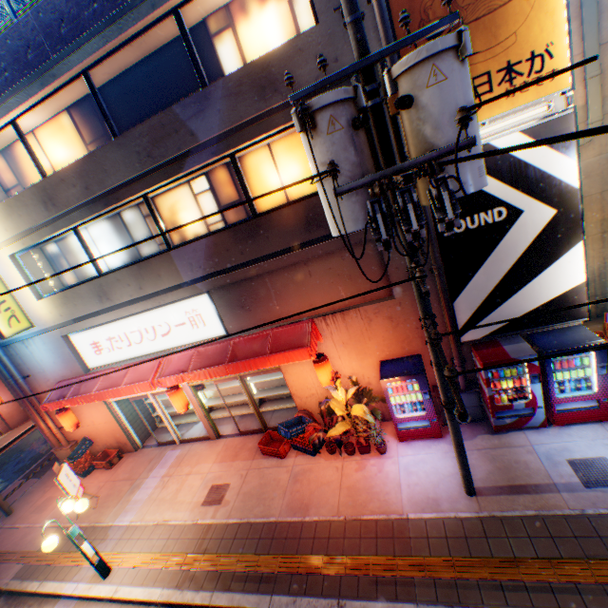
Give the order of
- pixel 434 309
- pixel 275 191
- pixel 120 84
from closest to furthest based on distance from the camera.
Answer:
pixel 275 191, pixel 434 309, pixel 120 84

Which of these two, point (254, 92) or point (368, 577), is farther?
point (254, 92)

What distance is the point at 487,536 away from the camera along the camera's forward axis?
565cm

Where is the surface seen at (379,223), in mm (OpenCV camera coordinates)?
(747, -794, 3006)

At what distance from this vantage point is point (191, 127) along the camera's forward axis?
7191 millimetres

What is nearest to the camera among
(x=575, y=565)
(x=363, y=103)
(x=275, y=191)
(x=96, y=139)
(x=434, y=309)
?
(x=275, y=191)

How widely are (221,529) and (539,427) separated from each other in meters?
8.17

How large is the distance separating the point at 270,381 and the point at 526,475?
26.9 feet

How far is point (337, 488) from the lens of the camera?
763cm

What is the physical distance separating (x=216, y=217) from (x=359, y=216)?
244 inches

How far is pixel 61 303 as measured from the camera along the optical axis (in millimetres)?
10141

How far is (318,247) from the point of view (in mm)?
7629

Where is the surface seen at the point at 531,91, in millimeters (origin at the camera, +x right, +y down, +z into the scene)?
(4146, -3869, 5539)

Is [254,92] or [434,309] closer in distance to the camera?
[254,92]

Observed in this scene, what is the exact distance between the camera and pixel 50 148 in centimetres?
925

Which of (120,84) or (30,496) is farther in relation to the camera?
(30,496)

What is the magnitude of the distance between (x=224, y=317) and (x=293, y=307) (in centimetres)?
223

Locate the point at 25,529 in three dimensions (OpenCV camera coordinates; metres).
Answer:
(-9.40, 7.61, 10.25)

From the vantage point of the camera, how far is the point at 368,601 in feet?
17.6

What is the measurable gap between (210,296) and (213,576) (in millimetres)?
6709

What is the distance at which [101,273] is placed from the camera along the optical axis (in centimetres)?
956

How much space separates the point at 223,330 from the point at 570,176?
29.7ft

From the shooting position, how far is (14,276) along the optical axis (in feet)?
33.2
